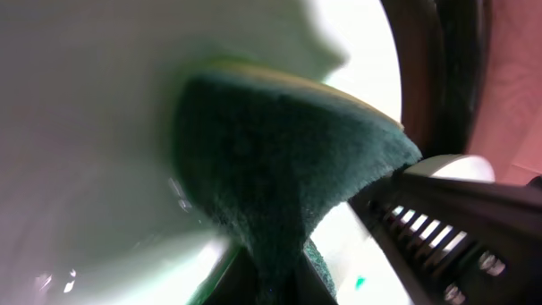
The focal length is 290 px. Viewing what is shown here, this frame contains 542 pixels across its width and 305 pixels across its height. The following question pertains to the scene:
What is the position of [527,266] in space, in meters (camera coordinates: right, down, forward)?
(0.085, 0.038, 0.095)

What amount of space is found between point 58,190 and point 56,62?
2.8cm

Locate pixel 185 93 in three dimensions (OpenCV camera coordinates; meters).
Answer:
(-0.021, -0.015, 0.073)

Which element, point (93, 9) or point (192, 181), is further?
point (192, 181)

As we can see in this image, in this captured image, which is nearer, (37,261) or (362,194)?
(37,261)

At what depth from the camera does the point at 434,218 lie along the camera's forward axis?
4.46 inches

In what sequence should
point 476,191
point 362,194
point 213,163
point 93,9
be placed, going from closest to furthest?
point 93,9 → point 213,163 → point 476,191 → point 362,194

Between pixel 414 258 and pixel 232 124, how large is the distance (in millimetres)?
96

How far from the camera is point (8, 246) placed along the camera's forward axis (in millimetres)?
62

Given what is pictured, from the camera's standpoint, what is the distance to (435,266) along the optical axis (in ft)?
0.383

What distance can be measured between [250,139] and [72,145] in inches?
1.58

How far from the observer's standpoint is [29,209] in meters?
0.062

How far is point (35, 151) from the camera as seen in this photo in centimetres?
5.9

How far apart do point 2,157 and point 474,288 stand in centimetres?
14.8

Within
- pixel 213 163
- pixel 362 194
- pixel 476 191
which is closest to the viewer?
pixel 213 163

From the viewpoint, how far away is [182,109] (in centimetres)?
7.4

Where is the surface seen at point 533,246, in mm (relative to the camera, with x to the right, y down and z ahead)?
(84, 30, 92)

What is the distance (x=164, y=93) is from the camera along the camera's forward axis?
2.72 inches

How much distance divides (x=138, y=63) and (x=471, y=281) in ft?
0.440

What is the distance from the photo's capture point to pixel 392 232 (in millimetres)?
127

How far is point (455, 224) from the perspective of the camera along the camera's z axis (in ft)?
0.355

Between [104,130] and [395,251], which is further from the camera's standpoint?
[395,251]

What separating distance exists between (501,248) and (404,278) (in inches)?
1.45
